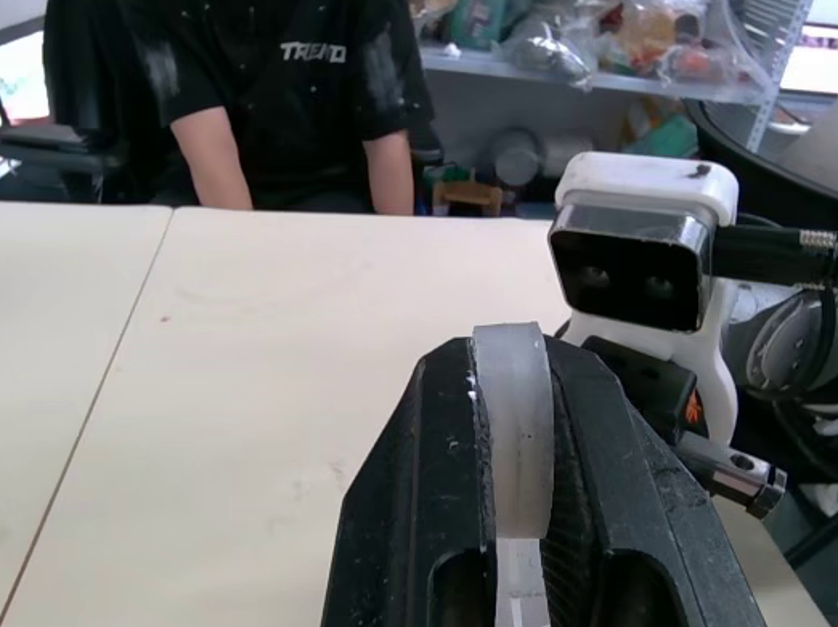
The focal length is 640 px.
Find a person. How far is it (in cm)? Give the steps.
Position in the image: (270, 69)
Endpoints: (145, 69), (423, 69)
Size in the image = 423 - 145 = 278 px
Actual size ≈ 39.6 cm
Depth = focal length × actual size / size in the image = 640 × 39.6 / 278 = 91.2 cm
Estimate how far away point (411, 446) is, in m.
0.07
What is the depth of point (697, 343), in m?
0.20
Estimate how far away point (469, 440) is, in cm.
7.0
